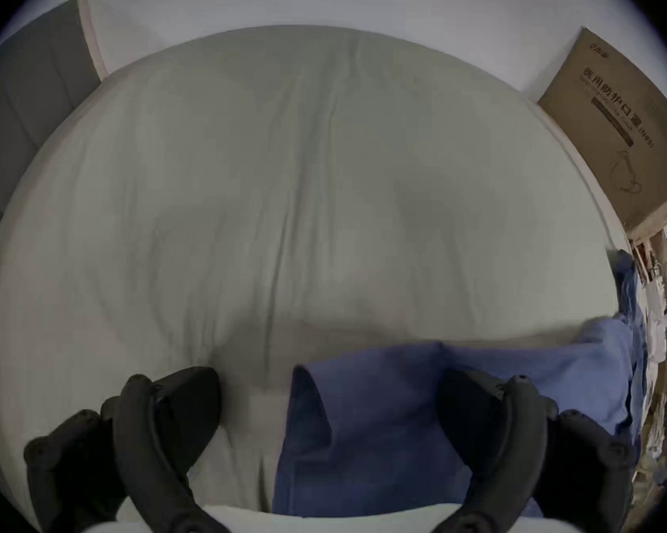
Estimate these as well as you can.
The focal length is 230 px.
depth at the spot at 506,178 - 15.0 centimetres
est. distance the spot at 454,129 to the spot at 504,230 - 11.3 centimetres
lens-to-spot at 344,196 distance - 11.4 centimetres
depth order the spot at 495,141 vs the spot at 504,230 - farther - the spot at 495,141
the spot at 458,277 depth estimate - 10.3 centimetres
